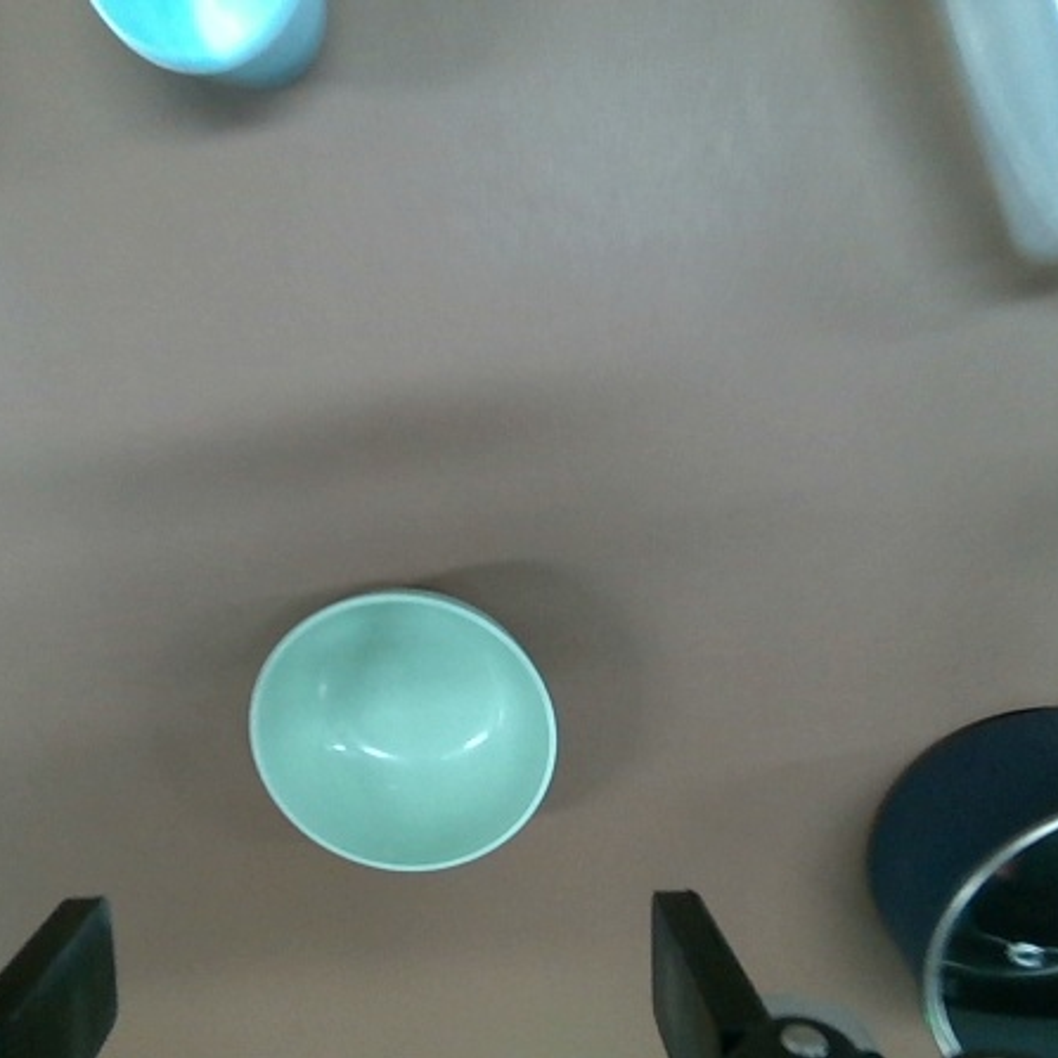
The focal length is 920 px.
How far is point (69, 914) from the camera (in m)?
0.14
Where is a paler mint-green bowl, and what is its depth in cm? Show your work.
Pixel: (401, 711)
Endpoints: (252, 730), (555, 730)
Size in pixels = 555 − 252 = 303 px
Real size ≈ 13.8 cm
Distance = focal length × real size / size in pixels = 920 × 13.8 / 303 = 41.9 cm
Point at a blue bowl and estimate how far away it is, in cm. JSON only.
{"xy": [233, 41], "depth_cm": 35.4}
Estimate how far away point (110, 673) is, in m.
0.46
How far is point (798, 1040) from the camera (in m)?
0.10
